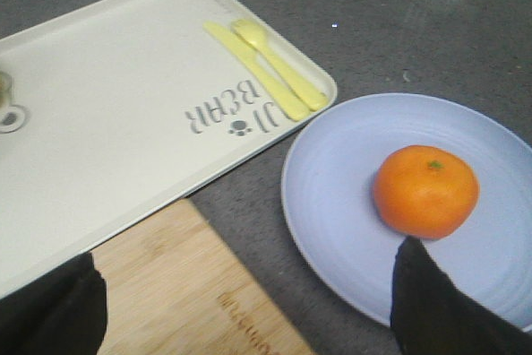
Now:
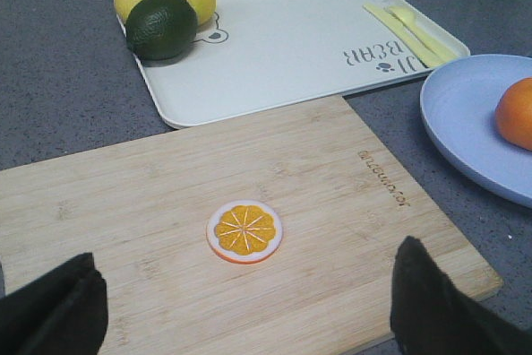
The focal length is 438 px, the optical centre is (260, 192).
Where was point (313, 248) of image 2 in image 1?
out of view
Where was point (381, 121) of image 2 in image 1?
[244, 219]
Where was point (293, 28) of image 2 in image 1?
[118, 83]
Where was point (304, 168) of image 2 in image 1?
[151, 347]
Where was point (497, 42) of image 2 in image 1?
[365, 56]
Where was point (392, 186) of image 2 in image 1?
[266, 347]
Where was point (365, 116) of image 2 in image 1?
[225, 214]
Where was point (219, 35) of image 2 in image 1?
[15, 116]
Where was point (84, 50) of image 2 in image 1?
out of view
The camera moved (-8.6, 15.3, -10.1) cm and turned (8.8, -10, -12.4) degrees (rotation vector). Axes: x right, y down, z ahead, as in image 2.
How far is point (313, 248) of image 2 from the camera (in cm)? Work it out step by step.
Same point in image 1: out of view, so can't triangulate
Estimated depth ≈ 32.7 cm
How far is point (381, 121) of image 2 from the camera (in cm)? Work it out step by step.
Same point in image 1: (244, 219)
Lens distortion: small
Corrected for the turn = (244, 219) rotated by (-8.8, 10, 12.4) degrees = (308, 292)
Shift in y = 292 - 121 = 171 px
Pixels from centre = 292 - 192 = 100 px
Depth = (focal length * move down - pixels from centre * move ahead) / shift = (438 * 15.3 - 100 * (-10.1)) / 171 = (6701.4 - (-1010)) / 171 = 7711.4 / 171 = 45.1 cm
